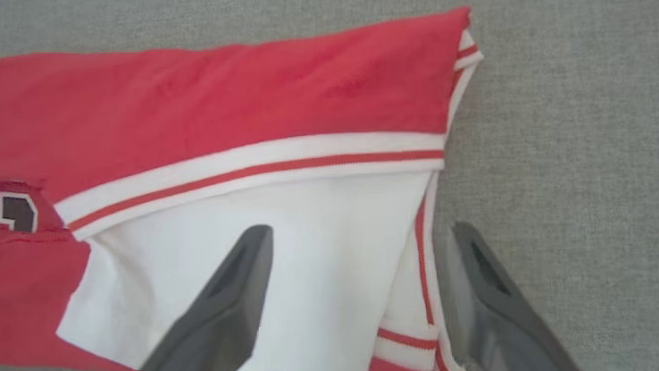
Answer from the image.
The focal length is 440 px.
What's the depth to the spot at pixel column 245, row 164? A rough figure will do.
19cm

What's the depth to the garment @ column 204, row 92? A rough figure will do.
20cm

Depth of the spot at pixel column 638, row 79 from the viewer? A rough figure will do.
17cm

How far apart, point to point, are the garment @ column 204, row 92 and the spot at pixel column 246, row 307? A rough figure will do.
13cm

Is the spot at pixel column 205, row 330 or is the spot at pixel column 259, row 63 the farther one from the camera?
The spot at pixel column 259, row 63

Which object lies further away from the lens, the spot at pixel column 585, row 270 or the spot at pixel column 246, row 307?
The spot at pixel column 585, row 270

